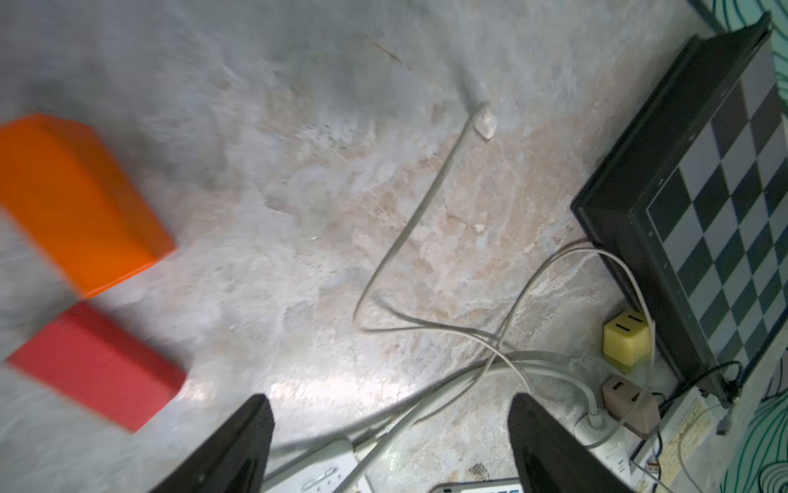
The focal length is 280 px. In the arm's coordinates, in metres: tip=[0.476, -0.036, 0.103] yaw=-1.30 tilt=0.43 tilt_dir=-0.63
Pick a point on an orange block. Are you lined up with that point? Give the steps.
Orange block: at (76, 200)
Spot straight below the gripper: (341, 303)
Gap right in the image: about -0.104 m
Gap up in the image: about 0.066 m
Image right, in the arm's axes = (cos(yaw), sin(yaw)) = (cos(-1.30), sin(-1.30)) = (0.267, -0.964)
Image up, in the arm's axes = (-sin(yaw), cos(yaw)) = (0.964, 0.267)
Move = gap right * image right + gap up * image up = -0.104 * (0.267, -0.964) + 0.066 * (0.964, 0.267) = (0.036, 0.118) m
New position = tip + move = (0.476, -0.036) + (0.036, 0.118) = (0.512, 0.082) m
Length of the move = sqrt(0.036^2 + 0.118^2) = 0.123 m
Lined up (within 0.02 m)? 0.123 >= 0.02, so no
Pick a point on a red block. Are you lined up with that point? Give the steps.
Red block: at (98, 367)
Spot straight below the gripper: (341, 303)
Gap right in the image: about -0.117 m
Gap up in the image: about -0.007 m
Image right, in the arm's axes = (cos(yaw), sin(yaw)) = (cos(-1.30), sin(-1.30)) = (0.267, -0.964)
Image up, in the arm's axes = (-sin(yaw), cos(yaw)) = (0.964, 0.267)
Move = gap right * image right + gap up * image up = -0.117 * (0.267, -0.964) + (-0.007) * (0.964, 0.267) = (-0.038, 0.111) m
New position = tip + move = (0.476, -0.036) + (-0.038, 0.111) = (0.438, 0.075) m
Length of the move = sqrt((-0.038)^2 + 0.111^2) = 0.117 m
Lined up (within 0.02 m)? 0.117 >= 0.02, so no
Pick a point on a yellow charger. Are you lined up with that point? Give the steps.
Yellow charger: at (626, 342)
Spot straight below the gripper: (341, 303)
Gap right in the image: about 0.269 m
Gap up in the image: about -0.066 m
Image right, in the arm's axes = (cos(yaw), sin(yaw)) = (cos(-1.30), sin(-1.30)) = (0.267, -0.964)
Image up, in the arm's axes = (-sin(yaw), cos(yaw)) = (0.964, 0.267)
Move = gap right * image right + gap up * image up = 0.269 * (0.267, -0.964) + (-0.066) * (0.964, 0.267) = (0.008, -0.277) m
New position = tip + move = (0.476, -0.036) + (0.008, -0.277) = (0.484, -0.313) m
Length of the move = sqrt(0.008^2 + (-0.277)^2) = 0.277 m
Lined up (within 0.02 m)? 0.277 >= 0.02, so no
